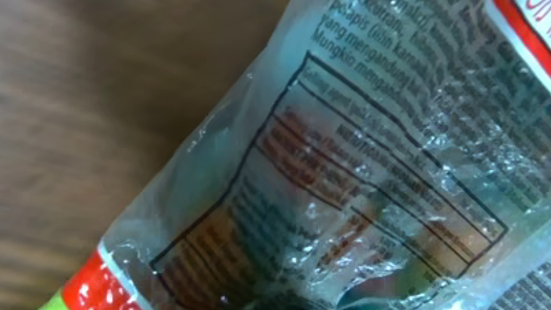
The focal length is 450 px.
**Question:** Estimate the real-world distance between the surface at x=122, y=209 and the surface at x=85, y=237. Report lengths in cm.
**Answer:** Roughly 0.9cm.

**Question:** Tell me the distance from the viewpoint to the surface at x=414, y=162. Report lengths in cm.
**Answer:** The camera is 8.5cm from the surface at x=414, y=162.

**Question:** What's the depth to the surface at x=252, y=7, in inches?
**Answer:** Looks like 2.9in.

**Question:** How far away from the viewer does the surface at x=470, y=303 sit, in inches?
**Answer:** Looks like 3.8in.

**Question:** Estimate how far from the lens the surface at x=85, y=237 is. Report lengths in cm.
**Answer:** Roughly 8.0cm from the viewpoint.

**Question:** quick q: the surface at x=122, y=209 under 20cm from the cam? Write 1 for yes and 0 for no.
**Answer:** 1

